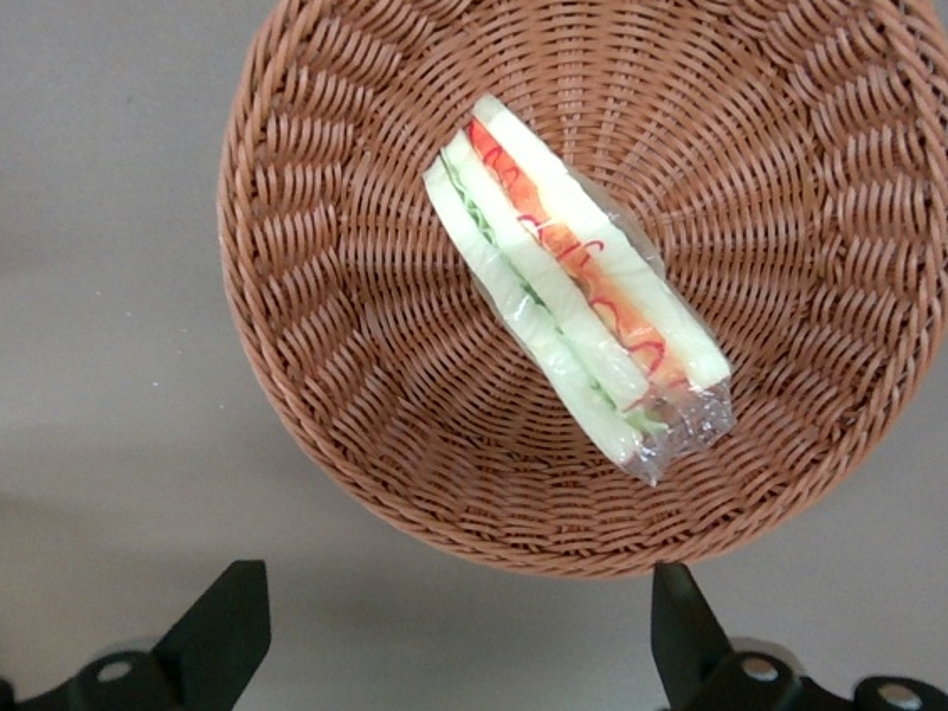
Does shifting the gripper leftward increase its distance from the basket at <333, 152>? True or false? False
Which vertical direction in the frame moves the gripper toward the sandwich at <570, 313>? Up
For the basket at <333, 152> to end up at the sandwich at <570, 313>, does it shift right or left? Right
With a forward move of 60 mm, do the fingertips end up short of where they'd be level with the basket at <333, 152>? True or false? True
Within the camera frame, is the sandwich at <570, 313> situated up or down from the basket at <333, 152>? Down
